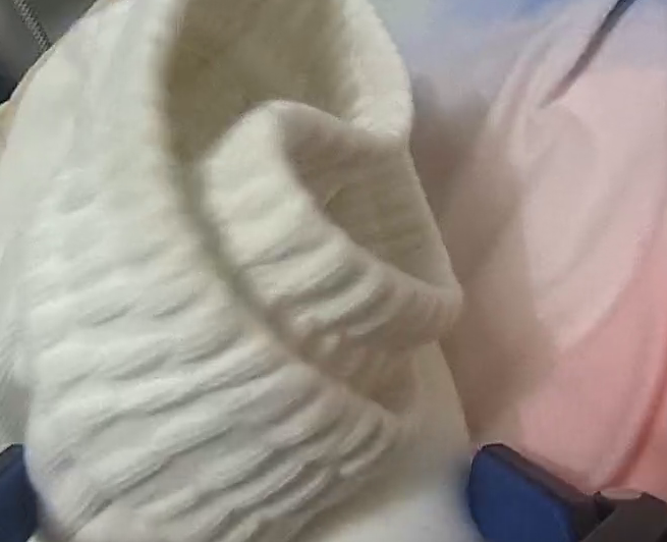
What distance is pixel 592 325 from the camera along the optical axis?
7.23 inches

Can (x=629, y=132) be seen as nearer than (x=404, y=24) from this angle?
Yes

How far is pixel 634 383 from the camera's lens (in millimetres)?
168

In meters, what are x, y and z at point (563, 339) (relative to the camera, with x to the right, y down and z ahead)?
(0.059, 0.017, 0.186)

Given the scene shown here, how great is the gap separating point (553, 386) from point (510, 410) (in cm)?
1.2

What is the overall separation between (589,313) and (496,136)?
71 mm

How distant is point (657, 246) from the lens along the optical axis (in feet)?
0.598

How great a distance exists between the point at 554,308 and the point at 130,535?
0.125m

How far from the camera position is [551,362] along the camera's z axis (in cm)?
18.6

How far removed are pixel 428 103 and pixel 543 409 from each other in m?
0.120

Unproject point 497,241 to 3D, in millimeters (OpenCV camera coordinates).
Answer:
(47, -8, 214)

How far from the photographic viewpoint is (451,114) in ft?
0.807

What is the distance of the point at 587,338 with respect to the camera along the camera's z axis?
18.3 cm

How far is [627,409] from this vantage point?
16.6 cm

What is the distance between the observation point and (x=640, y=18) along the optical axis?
216mm
